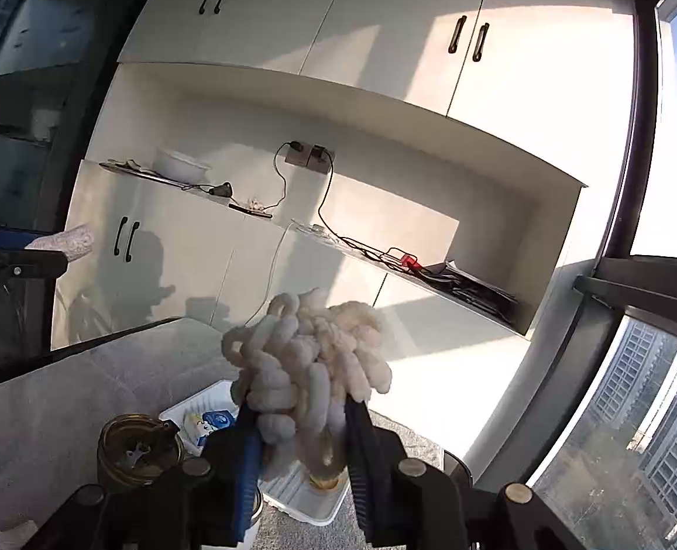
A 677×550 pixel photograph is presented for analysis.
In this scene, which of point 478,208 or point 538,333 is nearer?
point 538,333

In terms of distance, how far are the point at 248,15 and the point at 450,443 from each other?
1.312m

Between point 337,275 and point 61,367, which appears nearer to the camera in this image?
point 61,367

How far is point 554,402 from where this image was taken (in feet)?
2.207

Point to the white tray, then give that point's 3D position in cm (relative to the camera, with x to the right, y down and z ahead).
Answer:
(312,505), at (-2.9, 31.4, 41.7)

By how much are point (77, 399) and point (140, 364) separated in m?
0.166

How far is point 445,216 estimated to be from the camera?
3.859ft

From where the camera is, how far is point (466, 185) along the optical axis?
1153 mm

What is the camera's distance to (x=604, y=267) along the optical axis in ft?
2.197

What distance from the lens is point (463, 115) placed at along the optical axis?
74.8cm

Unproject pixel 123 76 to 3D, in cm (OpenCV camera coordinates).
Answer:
(-77.3, -77.9, 102.1)

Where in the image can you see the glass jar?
(139,456)

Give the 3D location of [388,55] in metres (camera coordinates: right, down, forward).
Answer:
(0.138, -0.552, 0.773)

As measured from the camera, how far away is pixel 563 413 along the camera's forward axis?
2.170 ft

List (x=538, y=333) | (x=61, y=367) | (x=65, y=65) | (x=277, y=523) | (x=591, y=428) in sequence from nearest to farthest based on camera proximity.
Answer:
(x=277, y=523) < (x=61, y=367) < (x=591, y=428) < (x=538, y=333) < (x=65, y=65)

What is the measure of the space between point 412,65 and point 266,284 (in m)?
0.666

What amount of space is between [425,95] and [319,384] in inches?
32.89

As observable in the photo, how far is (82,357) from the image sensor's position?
0.495 meters

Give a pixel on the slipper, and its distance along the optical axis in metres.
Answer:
(69,241), 0.191 metres

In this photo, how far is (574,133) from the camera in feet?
2.250
